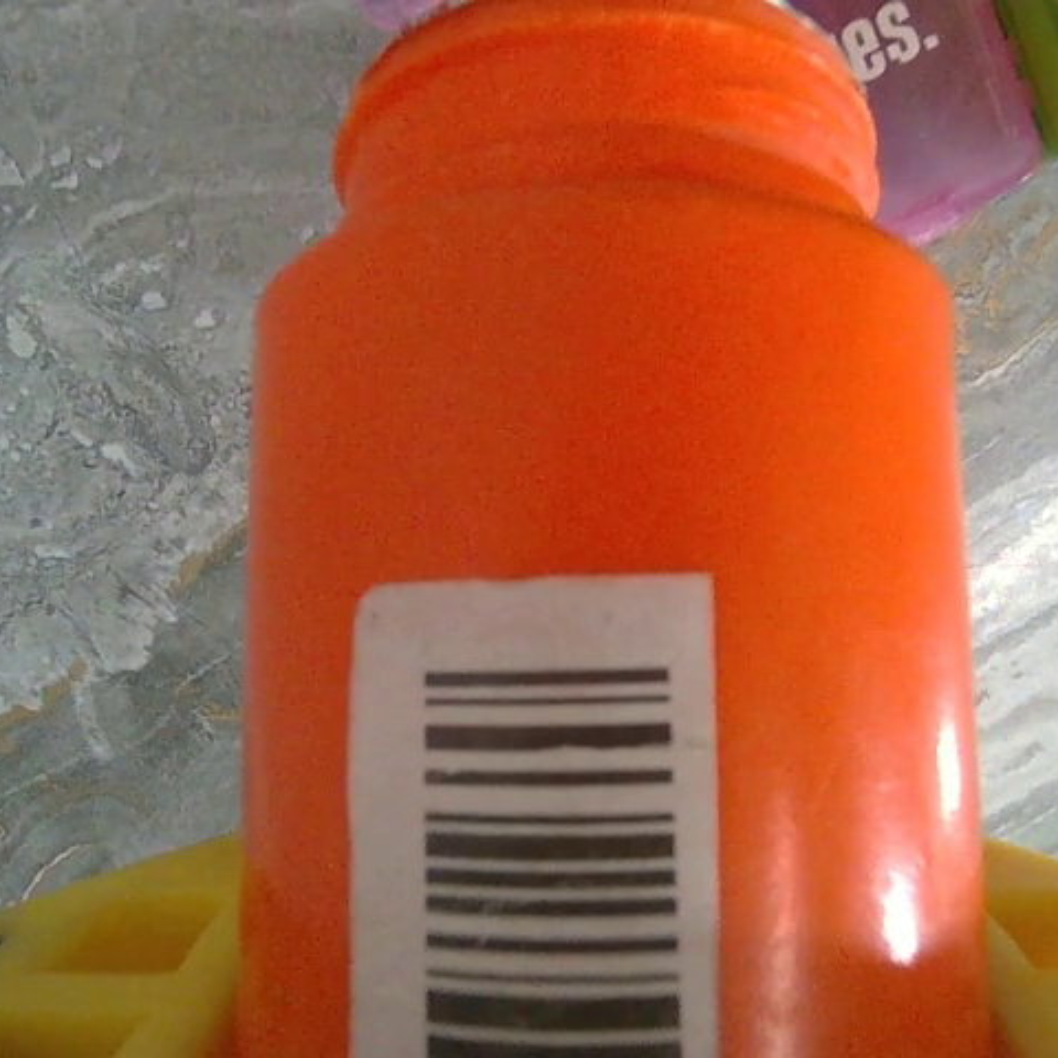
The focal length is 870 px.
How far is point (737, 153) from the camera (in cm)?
6.1
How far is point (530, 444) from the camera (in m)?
0.055
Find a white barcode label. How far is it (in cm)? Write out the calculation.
Pixel: (532, 721)
Edge pixels: (351, 816), (715, 816)
Size in the image = 715 − 351 = 364 px
Real size ≈ 2.3 cm
Depth = focal length × real size / size in the image = 870 × 2.3 / 364 = 5.5 cm
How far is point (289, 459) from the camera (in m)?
0.063
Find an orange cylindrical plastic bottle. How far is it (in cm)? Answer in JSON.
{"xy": [607, 331], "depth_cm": 5.6}
